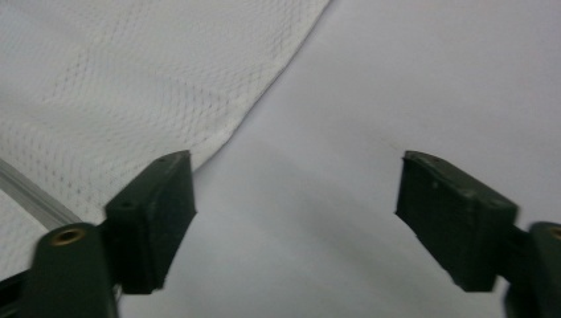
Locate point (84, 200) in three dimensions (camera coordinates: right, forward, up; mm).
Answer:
(-110, 160, -24)

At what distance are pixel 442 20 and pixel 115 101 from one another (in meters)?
0.232

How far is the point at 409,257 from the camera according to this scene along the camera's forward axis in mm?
131

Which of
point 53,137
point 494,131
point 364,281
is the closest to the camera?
point 364,281

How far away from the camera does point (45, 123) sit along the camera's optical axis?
0.608 ft

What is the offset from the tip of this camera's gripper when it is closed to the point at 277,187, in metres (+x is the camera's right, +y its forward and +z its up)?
(-0.010, 0.043, -0.009)

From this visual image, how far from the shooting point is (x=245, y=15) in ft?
0.720

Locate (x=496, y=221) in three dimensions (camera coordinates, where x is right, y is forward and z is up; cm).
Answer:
(5.0, 6.5, -1.4)

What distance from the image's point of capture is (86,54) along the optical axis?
0.722ft

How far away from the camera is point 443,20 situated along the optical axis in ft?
0.643

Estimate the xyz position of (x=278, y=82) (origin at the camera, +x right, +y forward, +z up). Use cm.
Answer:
(-0.1, 18.9, 5.0)

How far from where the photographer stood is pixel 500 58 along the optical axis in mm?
176

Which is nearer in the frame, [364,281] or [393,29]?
[364,281]

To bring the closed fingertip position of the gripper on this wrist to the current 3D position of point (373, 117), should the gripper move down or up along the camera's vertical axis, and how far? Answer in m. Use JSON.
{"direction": "up", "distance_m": 0.031}

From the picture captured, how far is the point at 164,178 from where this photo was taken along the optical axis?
78mm

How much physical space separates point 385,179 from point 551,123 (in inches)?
3.71

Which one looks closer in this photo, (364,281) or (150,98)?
(364,281)

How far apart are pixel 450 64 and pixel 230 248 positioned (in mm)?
171

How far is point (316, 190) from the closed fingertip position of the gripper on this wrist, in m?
0.042

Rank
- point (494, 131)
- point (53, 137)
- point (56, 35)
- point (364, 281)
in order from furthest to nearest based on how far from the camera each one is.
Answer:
point (56, 35)
point (53, 137)
point (494, 131)
point (364, 281)

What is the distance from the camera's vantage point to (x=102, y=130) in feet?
0.596

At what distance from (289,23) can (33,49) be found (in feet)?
0.681

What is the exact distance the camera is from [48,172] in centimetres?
17.0

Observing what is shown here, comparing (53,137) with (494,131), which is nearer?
(494,131)

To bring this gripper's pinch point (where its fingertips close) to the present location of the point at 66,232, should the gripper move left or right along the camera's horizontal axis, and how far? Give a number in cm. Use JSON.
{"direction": "left", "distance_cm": 5.6}

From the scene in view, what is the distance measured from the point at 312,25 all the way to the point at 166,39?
0.366 ft

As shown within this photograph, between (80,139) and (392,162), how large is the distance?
185 mm
